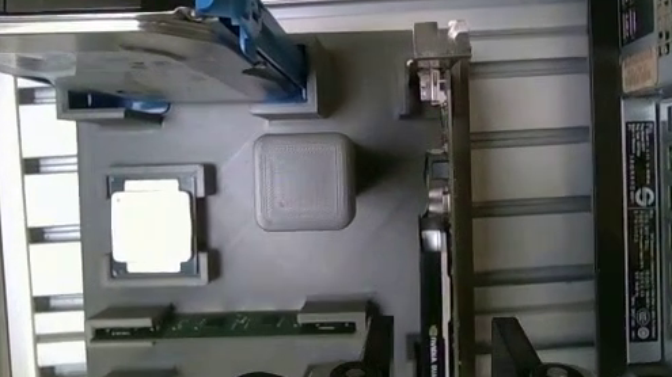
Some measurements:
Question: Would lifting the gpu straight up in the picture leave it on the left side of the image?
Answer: no

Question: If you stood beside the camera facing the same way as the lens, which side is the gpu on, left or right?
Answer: right

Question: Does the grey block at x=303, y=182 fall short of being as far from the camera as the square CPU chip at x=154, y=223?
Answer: yes

